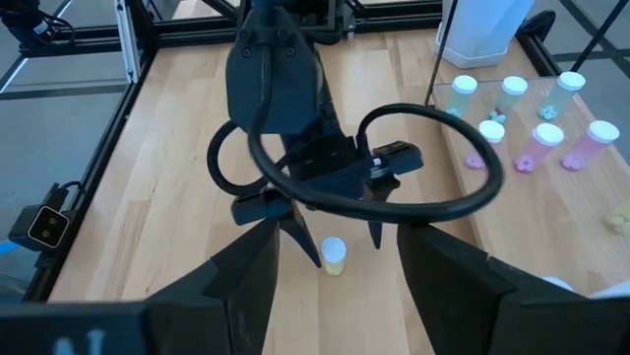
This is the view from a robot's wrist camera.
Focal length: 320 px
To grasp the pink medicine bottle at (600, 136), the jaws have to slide right.
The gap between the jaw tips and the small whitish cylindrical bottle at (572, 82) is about 16.5 inches.
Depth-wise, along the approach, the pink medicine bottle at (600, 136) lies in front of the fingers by 8.8 inches.
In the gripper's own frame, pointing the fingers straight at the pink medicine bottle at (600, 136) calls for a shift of 11.3 inches right and 1.0 inches down.
